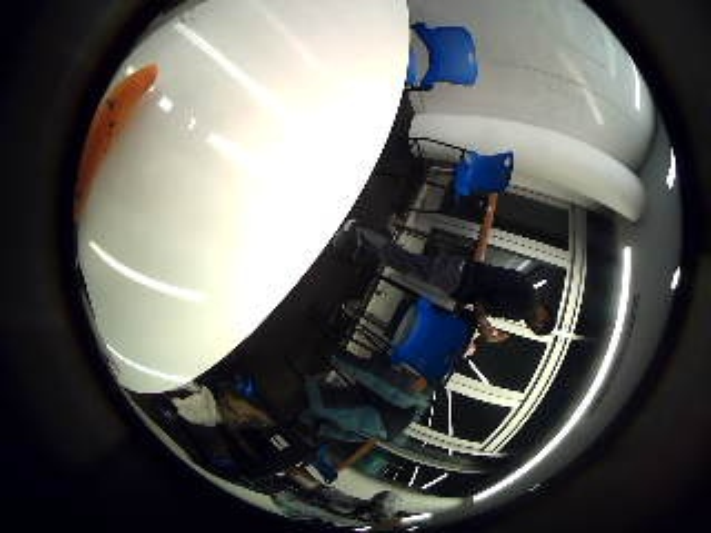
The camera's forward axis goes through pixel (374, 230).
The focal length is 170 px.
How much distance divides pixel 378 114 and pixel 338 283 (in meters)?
1.498

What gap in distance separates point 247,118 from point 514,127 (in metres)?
1.812

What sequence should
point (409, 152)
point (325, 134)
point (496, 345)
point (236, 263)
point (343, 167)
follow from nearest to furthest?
point (236, 263) → point (325, 134) → point (343, 167) → point (496, 345) → point (409, 152)

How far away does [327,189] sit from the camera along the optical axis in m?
0.212

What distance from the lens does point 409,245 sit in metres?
2.264

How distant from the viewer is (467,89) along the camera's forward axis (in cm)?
115.0

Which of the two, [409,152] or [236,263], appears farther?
[409,152]

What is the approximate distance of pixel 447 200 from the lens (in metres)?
2.337

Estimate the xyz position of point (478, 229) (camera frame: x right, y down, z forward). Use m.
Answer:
(1.418, 0.066, 2.041)

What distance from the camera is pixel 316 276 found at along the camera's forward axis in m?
1.253

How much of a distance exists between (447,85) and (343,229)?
172.1 centimetres

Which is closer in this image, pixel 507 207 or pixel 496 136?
pixel 496 136

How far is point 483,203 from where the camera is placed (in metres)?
2.148

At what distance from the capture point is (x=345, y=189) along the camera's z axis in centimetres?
23.9

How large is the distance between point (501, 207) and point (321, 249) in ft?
9.249

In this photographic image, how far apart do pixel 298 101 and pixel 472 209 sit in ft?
8.624

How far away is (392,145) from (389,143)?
0.047 m

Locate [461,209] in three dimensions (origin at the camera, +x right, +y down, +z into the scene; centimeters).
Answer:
(130.0, -23.0, 233.5)

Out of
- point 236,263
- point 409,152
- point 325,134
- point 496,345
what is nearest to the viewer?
point 236,263

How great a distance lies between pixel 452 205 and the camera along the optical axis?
2.300m

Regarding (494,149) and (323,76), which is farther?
(494,149)

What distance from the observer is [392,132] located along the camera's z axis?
1.505 meters

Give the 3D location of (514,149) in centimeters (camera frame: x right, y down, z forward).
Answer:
(120.7, -65.1, 107.8)
